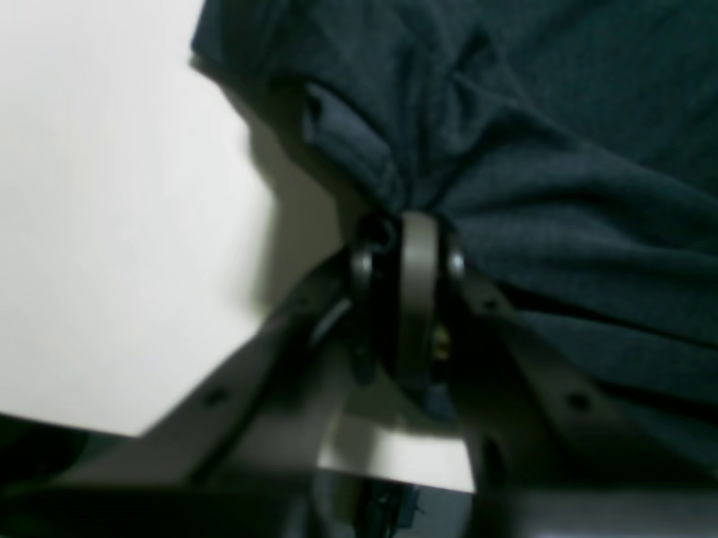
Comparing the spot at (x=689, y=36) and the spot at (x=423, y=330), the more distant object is the spot at (x=689, y=36).
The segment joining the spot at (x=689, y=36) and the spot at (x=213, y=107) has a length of 0.170 m.
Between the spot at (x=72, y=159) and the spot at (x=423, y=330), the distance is 0.108 m.
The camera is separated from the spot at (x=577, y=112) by 0.138 m.
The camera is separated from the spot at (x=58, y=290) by 0.122 m.
